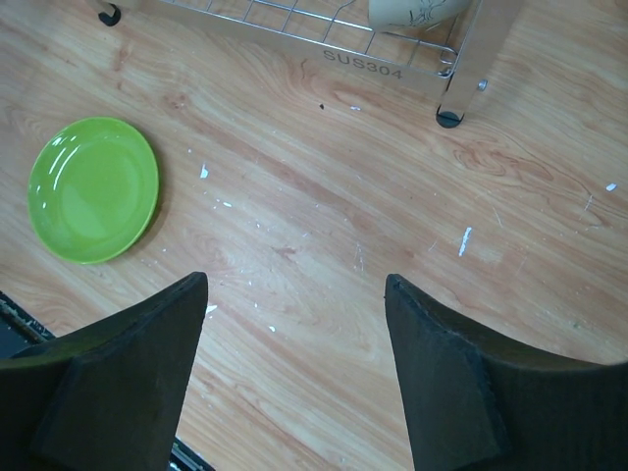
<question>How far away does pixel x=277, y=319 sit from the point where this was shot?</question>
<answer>13.8 in</answer>
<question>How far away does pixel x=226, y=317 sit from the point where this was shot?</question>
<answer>14.2 in</answer>
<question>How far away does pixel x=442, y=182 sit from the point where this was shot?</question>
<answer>13.2 in</answer>
